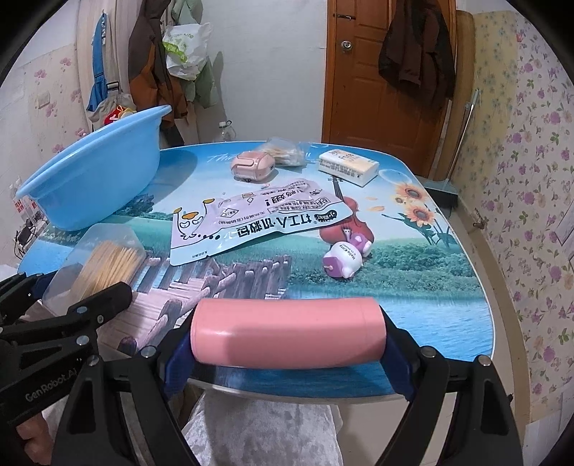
**Question:** Where in the image do you see a rigid pink cylinder, and how far from the camera (in meters)? Answer in JSON.
**Answer:** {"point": [287, 332], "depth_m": 0.088}

**Question:** From the camera, how far is the surface at (266, 285), in meters? Answer in JSON.
**Answer:** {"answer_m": 0.138}

